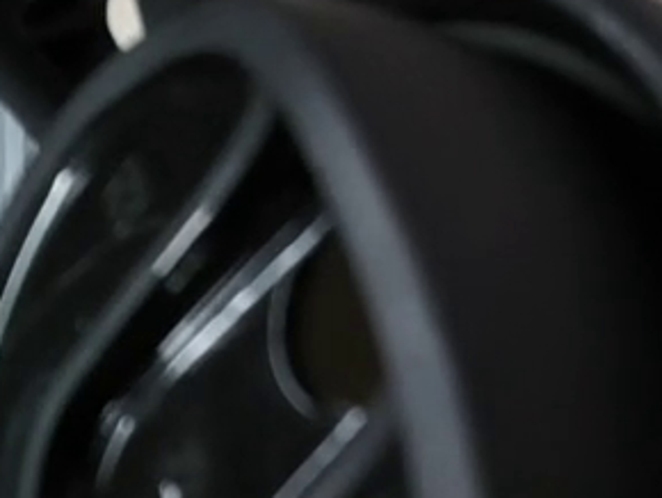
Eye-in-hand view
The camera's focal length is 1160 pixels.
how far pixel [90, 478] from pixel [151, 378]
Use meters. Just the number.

0.011

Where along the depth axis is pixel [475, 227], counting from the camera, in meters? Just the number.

0.067

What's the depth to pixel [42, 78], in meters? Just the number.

0.162

